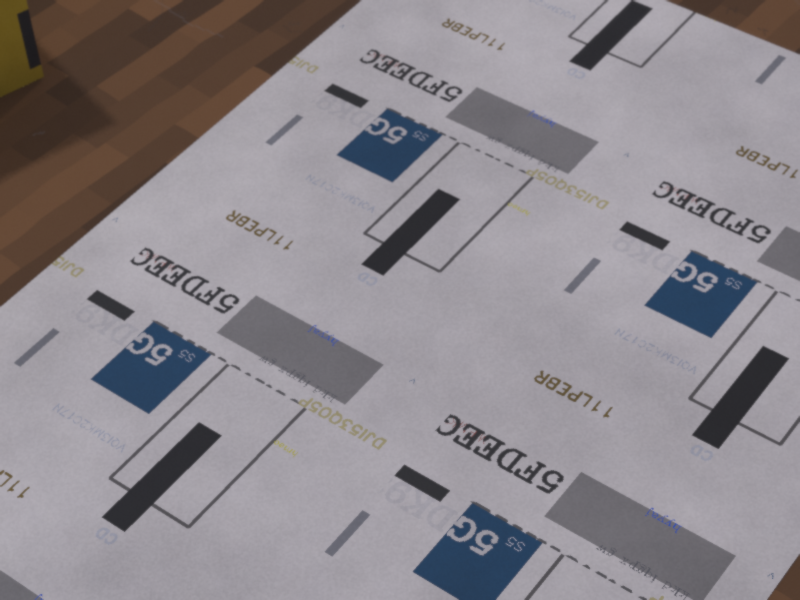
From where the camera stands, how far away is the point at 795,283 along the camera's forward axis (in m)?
0.484

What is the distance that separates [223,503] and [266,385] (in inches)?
1.49

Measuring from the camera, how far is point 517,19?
1.846ft

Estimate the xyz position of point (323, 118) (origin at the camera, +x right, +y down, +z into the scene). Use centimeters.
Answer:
(-2.2, -5.3, 53.5)

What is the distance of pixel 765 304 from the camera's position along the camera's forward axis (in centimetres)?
47.9

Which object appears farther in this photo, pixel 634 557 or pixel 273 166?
pixel 273 166

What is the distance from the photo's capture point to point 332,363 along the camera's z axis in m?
0.470

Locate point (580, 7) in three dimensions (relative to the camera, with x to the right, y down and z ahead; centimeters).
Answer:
(5.6, -9.0, 56.6)

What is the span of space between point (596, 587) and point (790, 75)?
0.191 metres

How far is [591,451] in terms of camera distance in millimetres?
448

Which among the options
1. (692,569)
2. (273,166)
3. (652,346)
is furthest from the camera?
(273,166)

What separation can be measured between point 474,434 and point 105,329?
10.3 centimetres

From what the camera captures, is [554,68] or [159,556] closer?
[159,556]

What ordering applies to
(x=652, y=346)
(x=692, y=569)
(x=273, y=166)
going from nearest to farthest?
(x=692, y=569)
(x=652, y=346)
(x=273, y=166)

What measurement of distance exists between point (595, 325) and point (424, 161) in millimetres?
78

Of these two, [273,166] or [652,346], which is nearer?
[652,346]

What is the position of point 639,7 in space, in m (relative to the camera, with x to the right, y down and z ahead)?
(0.074, -0.090, 0.565)

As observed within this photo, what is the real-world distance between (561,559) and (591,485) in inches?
0.90

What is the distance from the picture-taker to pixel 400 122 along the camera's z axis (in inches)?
20.95

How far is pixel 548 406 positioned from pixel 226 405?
81 millimetres

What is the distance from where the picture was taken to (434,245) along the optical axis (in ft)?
1.633

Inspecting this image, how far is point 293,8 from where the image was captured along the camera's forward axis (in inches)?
22.46

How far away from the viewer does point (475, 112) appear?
53.4 cm
